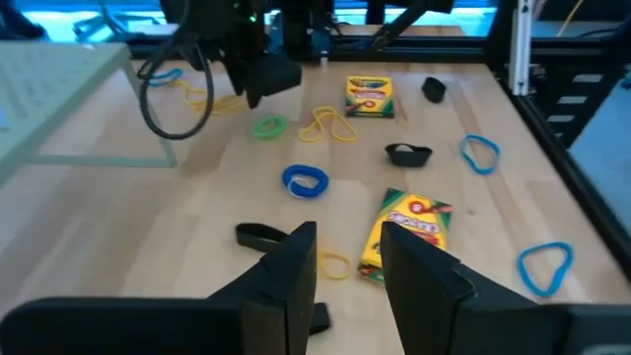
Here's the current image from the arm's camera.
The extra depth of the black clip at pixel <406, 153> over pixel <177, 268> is 8 centimetres.
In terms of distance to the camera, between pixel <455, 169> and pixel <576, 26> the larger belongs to pixel <576, 26>.
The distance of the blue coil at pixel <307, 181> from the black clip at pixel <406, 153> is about 13 centimetres.
